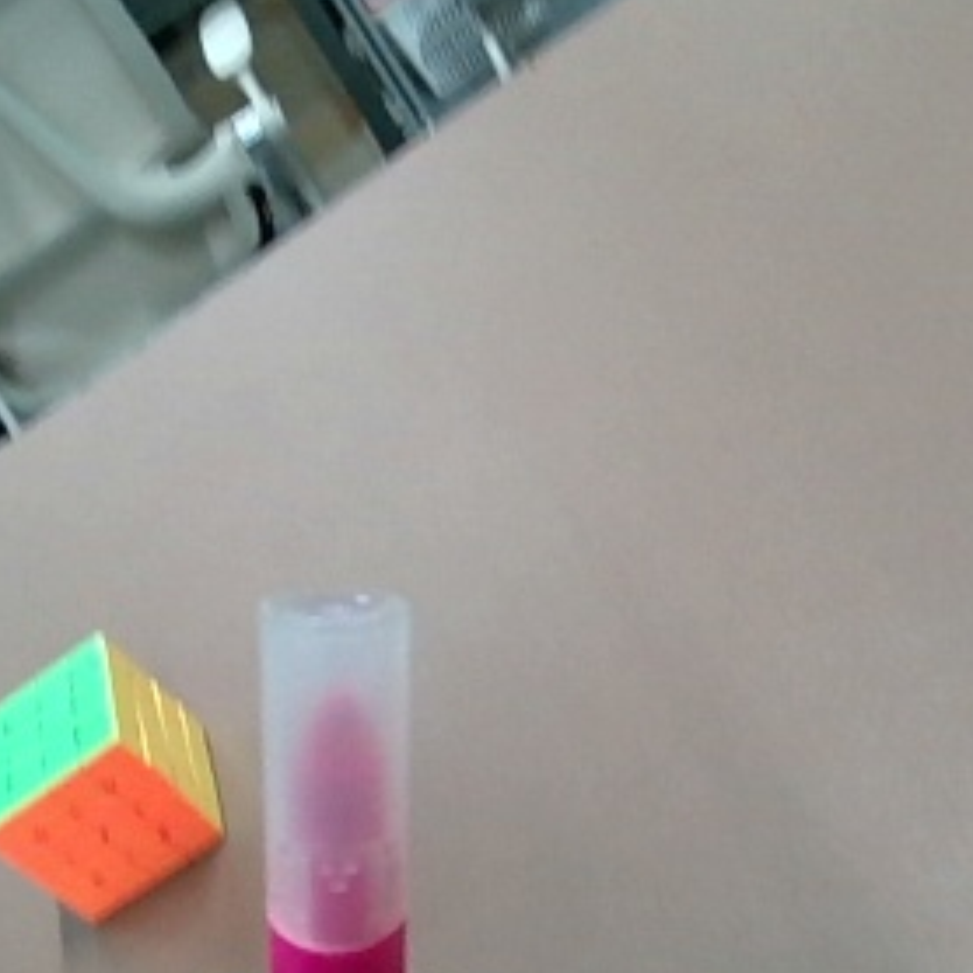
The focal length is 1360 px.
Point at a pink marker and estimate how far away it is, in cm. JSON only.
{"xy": [330, 649], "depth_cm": 12.8}
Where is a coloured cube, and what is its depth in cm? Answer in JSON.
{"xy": [99, 792], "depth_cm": 44.5}
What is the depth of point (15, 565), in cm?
68.7
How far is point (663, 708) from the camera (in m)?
0.401
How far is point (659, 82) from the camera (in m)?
0.648
